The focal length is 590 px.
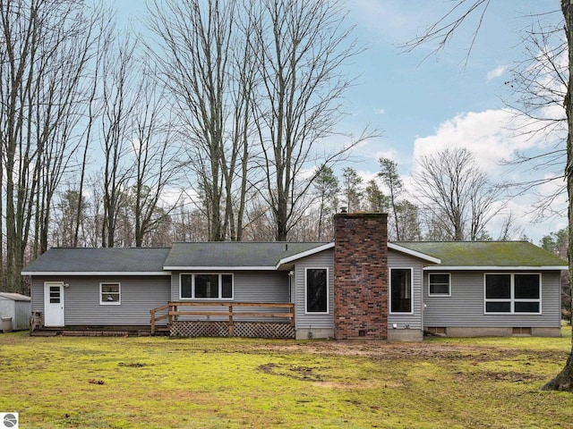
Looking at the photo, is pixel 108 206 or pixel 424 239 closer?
pixel 108 206

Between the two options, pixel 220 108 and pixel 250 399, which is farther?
pixel 220 108

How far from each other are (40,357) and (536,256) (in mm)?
17341

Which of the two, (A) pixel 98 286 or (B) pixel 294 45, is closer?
(A) pixel 98 286

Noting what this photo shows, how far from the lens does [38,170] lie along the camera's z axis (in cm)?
3002

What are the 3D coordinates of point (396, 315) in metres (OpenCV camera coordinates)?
(3.64, 3.34, 19.59)

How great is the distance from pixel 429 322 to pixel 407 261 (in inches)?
135

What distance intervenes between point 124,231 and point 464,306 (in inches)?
1223

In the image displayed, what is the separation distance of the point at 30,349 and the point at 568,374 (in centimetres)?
1346

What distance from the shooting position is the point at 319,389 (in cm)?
1012

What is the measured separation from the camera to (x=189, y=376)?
449 inches

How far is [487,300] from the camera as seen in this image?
21.9 metres

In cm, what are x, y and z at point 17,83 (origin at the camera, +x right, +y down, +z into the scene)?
(-683, -333, 1498)

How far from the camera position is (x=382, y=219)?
1955 centimetres

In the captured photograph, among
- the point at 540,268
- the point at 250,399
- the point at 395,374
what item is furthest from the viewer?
the point at 540,268

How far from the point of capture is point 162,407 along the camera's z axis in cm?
840

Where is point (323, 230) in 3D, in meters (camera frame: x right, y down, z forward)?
(3.03, 1.28, 48.09)

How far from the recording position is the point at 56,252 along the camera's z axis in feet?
82.5

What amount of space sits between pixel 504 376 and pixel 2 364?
417 inches

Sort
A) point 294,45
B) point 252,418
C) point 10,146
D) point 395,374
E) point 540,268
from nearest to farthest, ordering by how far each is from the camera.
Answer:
point 252,418, point 395,374, point 540,268, point 10,146, point 294,45

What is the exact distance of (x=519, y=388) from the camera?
10.1 meters

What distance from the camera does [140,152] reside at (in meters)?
34.5

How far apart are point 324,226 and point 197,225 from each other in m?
10.8
